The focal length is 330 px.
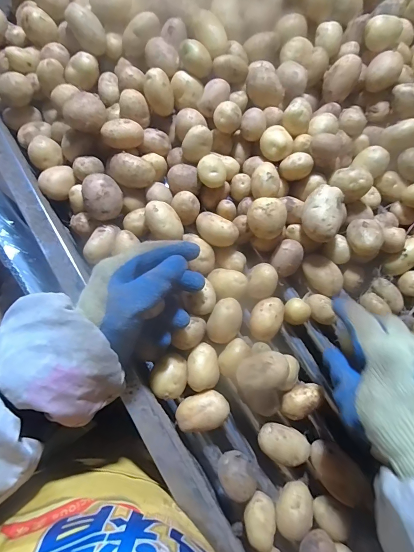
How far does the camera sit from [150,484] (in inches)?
13.21

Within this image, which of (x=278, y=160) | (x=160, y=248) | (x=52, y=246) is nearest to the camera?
(x=160, y=248)

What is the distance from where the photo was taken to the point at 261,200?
388mm

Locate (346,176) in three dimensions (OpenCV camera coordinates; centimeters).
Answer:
(17.2, -12.2, 40.8)

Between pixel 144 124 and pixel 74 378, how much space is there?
326mm

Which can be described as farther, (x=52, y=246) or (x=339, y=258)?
(x=339, y=258)

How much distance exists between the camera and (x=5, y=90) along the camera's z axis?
1.346 ft

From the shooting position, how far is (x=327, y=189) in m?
0.391

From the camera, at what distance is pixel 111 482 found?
1.030ft

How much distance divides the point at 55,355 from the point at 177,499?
0.187m

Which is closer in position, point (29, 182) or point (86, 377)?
point (86, 377)

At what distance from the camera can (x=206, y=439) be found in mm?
384

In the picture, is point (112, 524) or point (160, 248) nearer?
point (112, 524)

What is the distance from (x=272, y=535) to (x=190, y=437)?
4.87 inches

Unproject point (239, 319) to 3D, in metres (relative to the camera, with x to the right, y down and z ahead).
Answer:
(0.038, 0.050, 0.380)

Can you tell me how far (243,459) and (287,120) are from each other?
40.7cm

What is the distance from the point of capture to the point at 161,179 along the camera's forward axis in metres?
0.446

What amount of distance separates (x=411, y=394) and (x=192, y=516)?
0.230m

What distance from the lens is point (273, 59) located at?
473 millimetres

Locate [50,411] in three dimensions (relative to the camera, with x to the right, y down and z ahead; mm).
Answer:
(-124, 107, 262)

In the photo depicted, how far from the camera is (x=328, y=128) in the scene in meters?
0.421

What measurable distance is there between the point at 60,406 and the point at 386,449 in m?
0.258

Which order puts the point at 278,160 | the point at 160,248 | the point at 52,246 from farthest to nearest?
the point at 278,160
the point at 52,246
the point at 160,248
